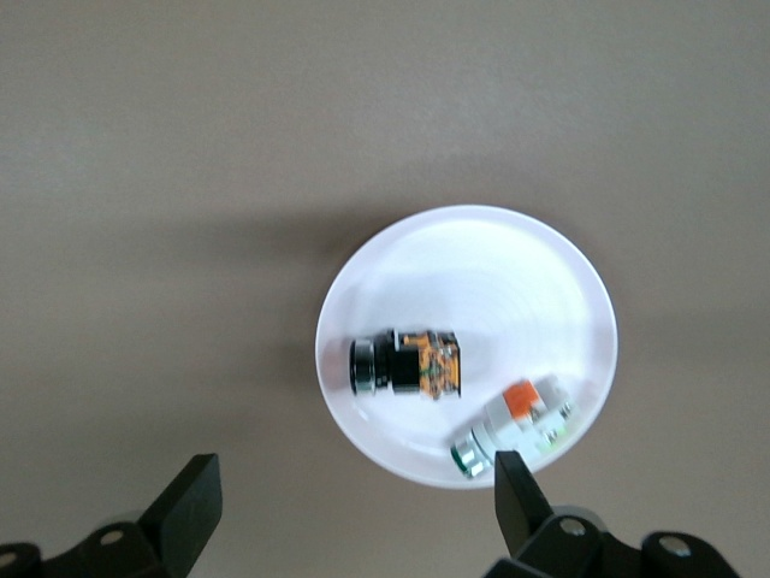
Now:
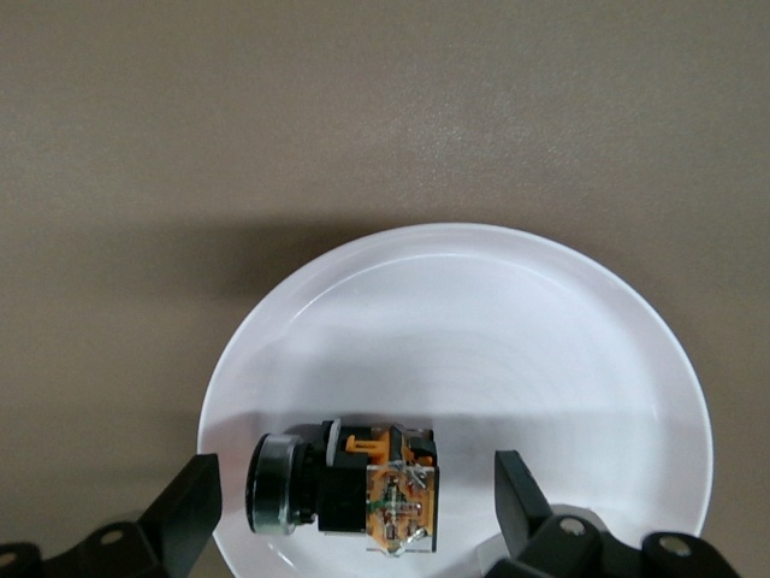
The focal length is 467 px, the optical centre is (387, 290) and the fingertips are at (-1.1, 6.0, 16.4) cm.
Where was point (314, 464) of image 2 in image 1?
[388, 350]
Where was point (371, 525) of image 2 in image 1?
[422, 383]
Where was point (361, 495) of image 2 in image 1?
[416, 366]
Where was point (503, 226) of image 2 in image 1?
[490, 206]
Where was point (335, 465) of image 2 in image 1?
[400, 350]
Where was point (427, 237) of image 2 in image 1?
[445, 215]
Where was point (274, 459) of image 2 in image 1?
[363, 353]
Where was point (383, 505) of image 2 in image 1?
[428, 371]
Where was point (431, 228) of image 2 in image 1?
[447, 209]
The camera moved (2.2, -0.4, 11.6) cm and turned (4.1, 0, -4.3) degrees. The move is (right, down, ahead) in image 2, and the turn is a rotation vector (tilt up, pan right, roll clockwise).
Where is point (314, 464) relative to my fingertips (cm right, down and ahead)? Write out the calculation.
In image 1: (388, 350)
Lens distortion: small
Corrected for the turn = (388, 350) rotated by (-4.1, 0, 4.3) degrees = (382, 384)
Shift in y = 384 - 464 = -80 px
Pixels from centre = 384 - 290 = 94 px
Depth = (focal length * move down - pixels from centre * move ahead) / shift = (467 * (-0.4) - 94 * 11.6) / (-80) = (-186.8 - 1090.4) / (-80) = -1277.2 / (-80) = 16.0 cm
Right of the camera = (x - centre x) * depth / focal length = (314 - 387) * 16.0 / 467 = -2.5 cm
Down from the camera = (y - centre y) * depth / focal length = (464 - 290) * 16.0 / 467 = 6.0 cm
Offset = (right, down, depth) - fingertips = (-2.5, 6.0, 16.0) - (-1.1, 6.0, 16.4) = (-1.4, 0.0, -0.4) cm
Between the fingers? yes
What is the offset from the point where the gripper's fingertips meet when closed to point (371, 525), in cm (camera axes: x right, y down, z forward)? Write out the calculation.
In image 1: (422, 383)
Lens distortion: small
Corrected for the turn = (422, 383) rotated by (-4.1, 0, 4.3) degrees = (414, 421)
Shift in y = 421 - 525 = -104 px
Pixels from centre = 421 - 290 = 131 px
Depth = (focal length * move down - pixels from centre * move ahead) / shift = (467 * (-0.4) - 131 * 11.6) / (-104) = (-186.8 - 1519.6) / (-104) = -1706.4 / (-104) = 16.4 cm
Right of the camera = (x - centre x) * depth / focal length = (371 - 387) * 16.4 / 467 = -0.6 cm
Down from the camera = (y - centre y) * depth / focal length = (525 - 290) * 16.4 / 467 = 8.3 cm
Offset = (right, down, depth) - fingertips = (-0.6, 8.3, 16.4) - (-1.1, 6.0, 16.4) = (0.5, 2.3, 0.0) cm
Between the fingers? no
